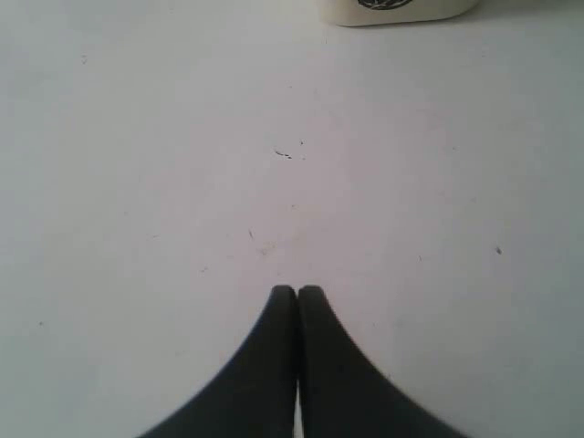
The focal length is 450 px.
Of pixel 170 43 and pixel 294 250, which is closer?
pixel 294 250

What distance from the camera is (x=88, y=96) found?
0.39 m

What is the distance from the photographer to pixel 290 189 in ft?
0.95

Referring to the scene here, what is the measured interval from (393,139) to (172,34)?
26.3cm

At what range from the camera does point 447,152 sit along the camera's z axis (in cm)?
29.1

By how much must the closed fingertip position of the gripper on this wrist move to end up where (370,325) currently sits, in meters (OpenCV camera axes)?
(0.038, 0.030, 0.102)

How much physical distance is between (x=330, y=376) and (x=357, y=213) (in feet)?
0.65

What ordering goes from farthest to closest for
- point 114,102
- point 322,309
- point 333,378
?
point 114,102, point 322,309, point 333,378

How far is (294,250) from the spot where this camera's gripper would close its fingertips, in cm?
13.7

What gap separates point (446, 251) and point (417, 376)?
0.231 feet

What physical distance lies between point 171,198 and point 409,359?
178 millimetres

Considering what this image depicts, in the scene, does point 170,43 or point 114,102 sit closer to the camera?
point 114,102

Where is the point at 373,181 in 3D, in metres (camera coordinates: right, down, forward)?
(0.053, -0.011, 0.283)

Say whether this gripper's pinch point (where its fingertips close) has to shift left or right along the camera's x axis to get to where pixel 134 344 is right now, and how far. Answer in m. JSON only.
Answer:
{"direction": "left", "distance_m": 0.082}

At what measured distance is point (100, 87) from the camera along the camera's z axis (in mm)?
399

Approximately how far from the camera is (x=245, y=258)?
0.846 feet

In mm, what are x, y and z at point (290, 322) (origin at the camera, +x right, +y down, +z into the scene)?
(0, 26, 94)

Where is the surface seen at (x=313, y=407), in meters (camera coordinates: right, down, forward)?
(0.003, 0.031, 0.067)

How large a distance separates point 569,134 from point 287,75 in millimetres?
208

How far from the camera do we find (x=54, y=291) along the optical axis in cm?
26.2

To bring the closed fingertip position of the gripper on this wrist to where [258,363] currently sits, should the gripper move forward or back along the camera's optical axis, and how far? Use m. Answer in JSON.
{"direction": "back", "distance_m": 0.040}

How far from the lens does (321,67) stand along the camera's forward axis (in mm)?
374

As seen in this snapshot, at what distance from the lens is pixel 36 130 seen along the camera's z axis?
36.9cm

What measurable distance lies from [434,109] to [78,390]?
0.28 meters

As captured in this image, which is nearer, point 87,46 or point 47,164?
point 47,164

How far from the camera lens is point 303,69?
1.232 feet

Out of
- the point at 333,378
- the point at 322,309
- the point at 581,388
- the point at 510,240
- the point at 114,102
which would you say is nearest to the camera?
the point at 333,378
